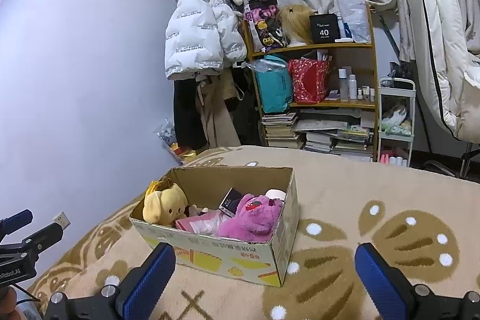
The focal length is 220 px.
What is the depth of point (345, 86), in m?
1.051
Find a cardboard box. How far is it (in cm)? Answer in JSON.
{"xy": [230, 258], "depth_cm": 26.5}
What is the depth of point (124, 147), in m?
1.124
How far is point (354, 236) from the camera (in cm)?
33.3
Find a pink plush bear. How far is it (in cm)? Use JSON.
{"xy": [251, 218], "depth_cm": 26.1}
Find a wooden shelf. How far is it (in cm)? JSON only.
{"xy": [336, 104], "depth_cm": 106.2}
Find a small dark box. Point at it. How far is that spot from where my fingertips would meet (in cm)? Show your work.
Where the fingertips would meet: at (267, 242), depth ≈ 12.9 cm
Small dark box: at (230, 201), depth ≈ 36.0 cm
Forward = object depth - fingertip depth = 36.0 - 12.9 = 23.1 cm
Right of the fingertips ≈ -5.9 cm
Down from the fingertips ≈ -0.5 cm
Total distance = √(forward² + right² + down²) = √(23.1² + (-5.9)² + (-0.5)²) = 23.8 cm
